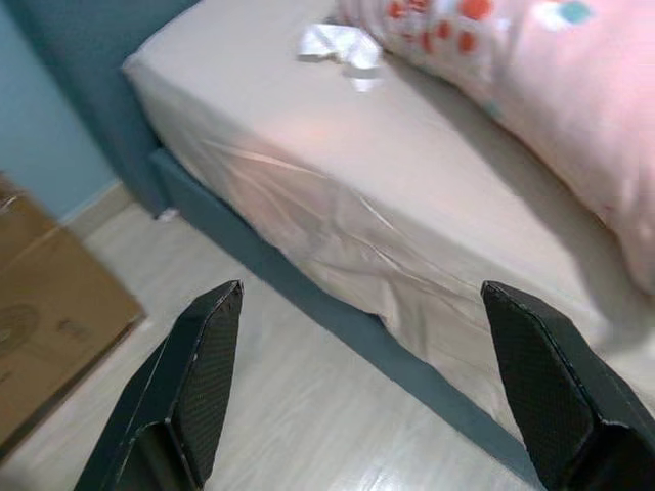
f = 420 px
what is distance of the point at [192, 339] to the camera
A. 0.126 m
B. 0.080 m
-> B.
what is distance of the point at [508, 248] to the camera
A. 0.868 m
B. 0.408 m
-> B.
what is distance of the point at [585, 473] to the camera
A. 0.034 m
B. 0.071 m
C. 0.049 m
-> B.
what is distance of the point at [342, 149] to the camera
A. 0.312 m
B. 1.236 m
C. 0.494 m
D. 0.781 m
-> C.
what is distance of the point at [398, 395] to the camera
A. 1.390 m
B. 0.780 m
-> B.
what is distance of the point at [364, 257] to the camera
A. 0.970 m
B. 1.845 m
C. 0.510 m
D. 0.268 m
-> C.
